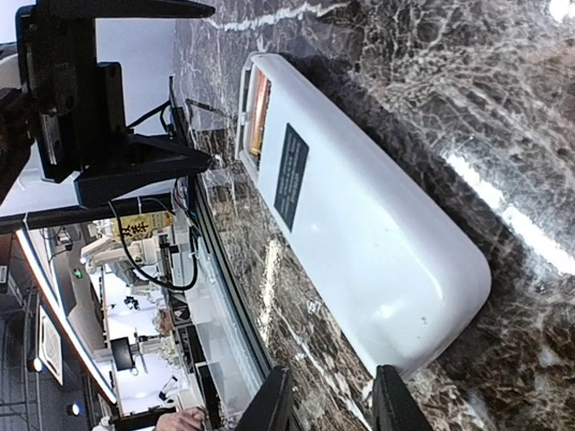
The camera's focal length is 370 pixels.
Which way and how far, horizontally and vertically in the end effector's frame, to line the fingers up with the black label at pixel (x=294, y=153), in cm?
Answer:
Left by 1.3 cm, then up by 4.7 cm
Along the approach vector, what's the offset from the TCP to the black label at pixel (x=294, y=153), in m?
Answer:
0.053 m
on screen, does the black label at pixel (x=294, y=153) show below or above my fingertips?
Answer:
Above
